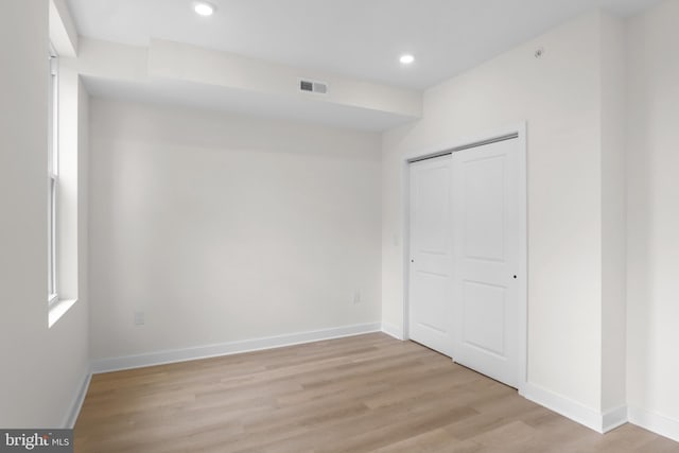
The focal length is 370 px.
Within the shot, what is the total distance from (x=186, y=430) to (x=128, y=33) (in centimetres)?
292

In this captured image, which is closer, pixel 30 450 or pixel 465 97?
pixel 30 450

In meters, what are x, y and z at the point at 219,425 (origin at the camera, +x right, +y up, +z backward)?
(-0.81, -1.34, -2.47)

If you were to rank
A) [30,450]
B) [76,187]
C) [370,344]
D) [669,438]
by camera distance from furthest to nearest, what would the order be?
[370,344], [76,187], [669,438], [30,450]

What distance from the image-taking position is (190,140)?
12.2 ft

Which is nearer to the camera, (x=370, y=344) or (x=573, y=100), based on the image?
(x=573, y=100)

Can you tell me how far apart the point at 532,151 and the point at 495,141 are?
424mm

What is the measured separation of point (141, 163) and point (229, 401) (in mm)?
2329

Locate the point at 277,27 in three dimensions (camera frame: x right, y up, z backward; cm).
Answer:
(-46, 149, -274)

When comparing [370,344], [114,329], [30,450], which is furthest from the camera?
[370,344]

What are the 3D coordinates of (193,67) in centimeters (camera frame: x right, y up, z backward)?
(-120, 131, -302)

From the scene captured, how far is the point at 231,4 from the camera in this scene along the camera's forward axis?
2.47 meters

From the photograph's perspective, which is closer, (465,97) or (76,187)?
(76,187)

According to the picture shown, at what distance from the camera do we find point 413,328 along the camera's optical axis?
14.3ft

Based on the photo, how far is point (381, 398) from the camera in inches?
113

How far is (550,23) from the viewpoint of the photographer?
268cm

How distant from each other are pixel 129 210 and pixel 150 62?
1.38 metres

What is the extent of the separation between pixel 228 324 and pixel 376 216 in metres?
2.19

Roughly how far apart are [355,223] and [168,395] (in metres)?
2.69

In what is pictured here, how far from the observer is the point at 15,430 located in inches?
56.1

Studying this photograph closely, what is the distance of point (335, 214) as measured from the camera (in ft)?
14.7

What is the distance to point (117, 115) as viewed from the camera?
3447 millimetres

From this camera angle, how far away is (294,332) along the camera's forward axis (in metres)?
4.23
